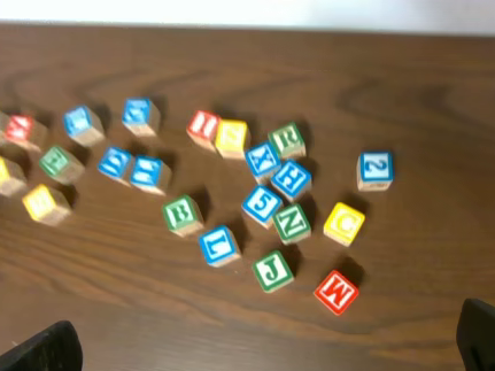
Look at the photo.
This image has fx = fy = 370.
1. Suppose the blue block at (115, 161) and the yellow block at (38, 201) swapped positions. From the camera's view, which side of the blue block at (115, 161) would the yellow block at (38, 201) sit on, left or right?
(A) left
(B) right
(B)
2. Suppose a coordinate system puts the blue block at (115, 161) at a lower x than the wooden block at (345, 222). Toward which image side, right or left, does x increase?
(A) right
(B) left
(A)
3. With x increasing to the right across the image, is the x-coordinate of the wooden block at (345, 222) less than that of the yellow block at (38, 201)?
(A) no
(B) yes
(A)
